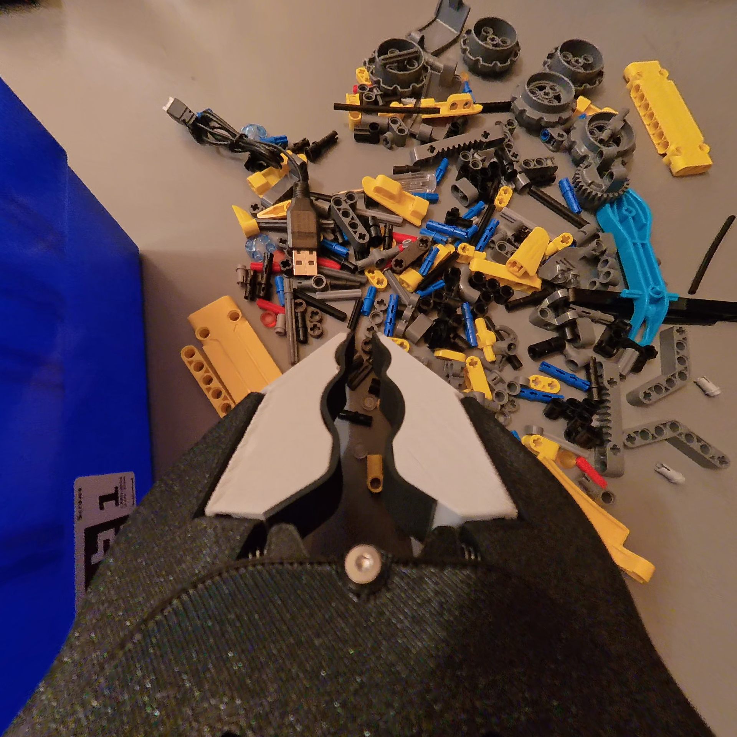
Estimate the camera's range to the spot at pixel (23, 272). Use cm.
8.8
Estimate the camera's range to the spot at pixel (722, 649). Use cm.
13.1
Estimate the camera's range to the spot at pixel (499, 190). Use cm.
18.5
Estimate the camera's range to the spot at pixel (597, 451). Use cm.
14.9
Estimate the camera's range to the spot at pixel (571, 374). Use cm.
15.4
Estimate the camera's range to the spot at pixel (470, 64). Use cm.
20.6
